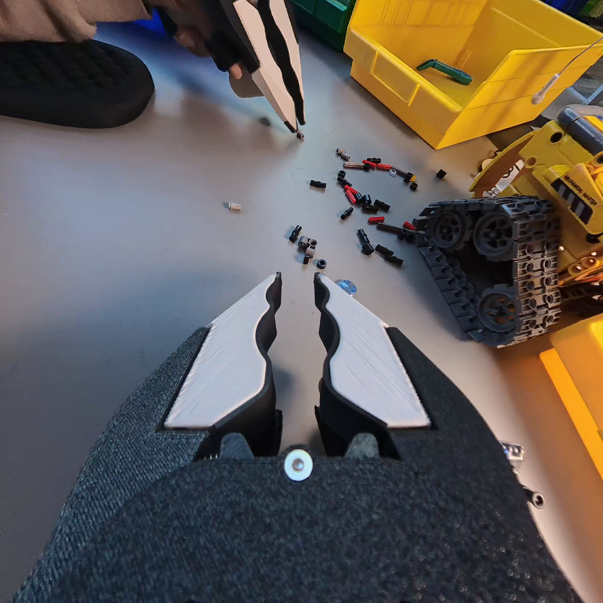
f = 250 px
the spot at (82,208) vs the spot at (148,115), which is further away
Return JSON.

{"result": "spot at (148,115)"}

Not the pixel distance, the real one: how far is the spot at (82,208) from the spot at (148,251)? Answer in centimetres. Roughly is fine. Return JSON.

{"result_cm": 6}

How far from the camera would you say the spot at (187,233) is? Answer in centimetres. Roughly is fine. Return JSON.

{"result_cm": 20}

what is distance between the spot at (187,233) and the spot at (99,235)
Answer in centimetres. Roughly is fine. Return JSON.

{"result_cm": 6}

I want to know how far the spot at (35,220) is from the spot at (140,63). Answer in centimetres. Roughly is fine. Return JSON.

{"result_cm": 21}

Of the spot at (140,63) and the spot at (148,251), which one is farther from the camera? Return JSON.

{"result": "spot at (140,63)"}

